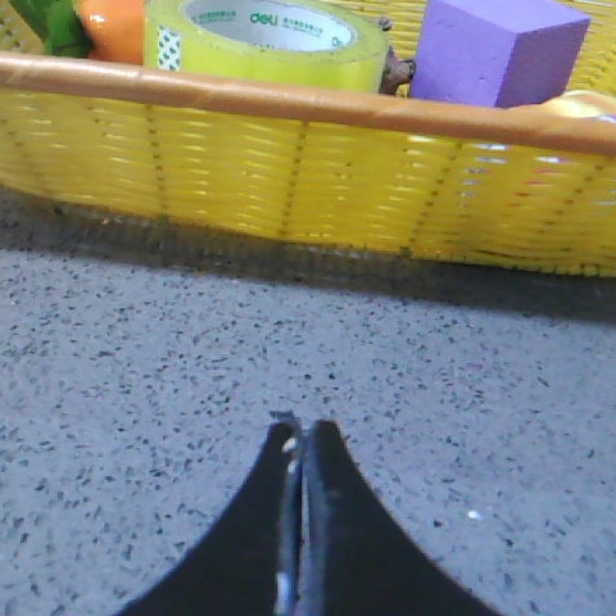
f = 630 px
Prompt: Tell me how much farther the gripper must advance to line up with the yellow basket seen at (312, 168). (in millimetres)
Response: about 98 millimeters

Prompt: What's the sideways correction so the jaws line up with the yellow basket seen at (312, 168), in millimetres?
Response: right by 3 millimeters

Prompt: Compute the up-down displacement of the yellow basket seen at (312, 168) from the gripper's pointing axis in the tool frame. (in millimetres)
Response: up by 39 millimeters

